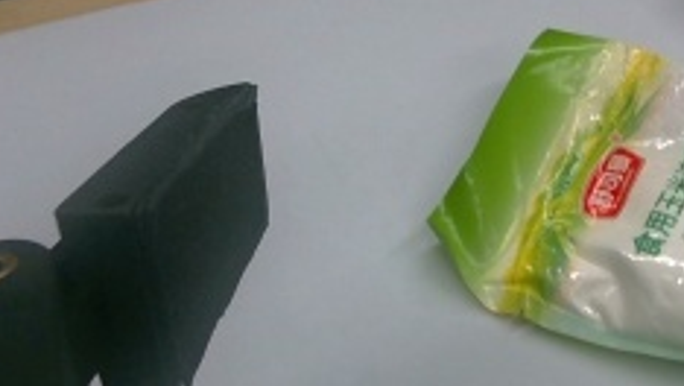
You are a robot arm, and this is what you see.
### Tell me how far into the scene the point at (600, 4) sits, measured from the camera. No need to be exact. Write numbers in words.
thirty-nine centimetres

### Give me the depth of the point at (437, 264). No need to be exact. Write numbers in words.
twenty-seven centimetres

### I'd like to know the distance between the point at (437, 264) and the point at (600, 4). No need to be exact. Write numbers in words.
twenty-four centimetres

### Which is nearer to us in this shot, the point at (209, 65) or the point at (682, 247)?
the point at (682, 247)

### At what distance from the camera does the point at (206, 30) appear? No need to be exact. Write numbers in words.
thirty-nine centimetres

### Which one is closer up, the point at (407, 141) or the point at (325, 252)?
the point at (325, 252)

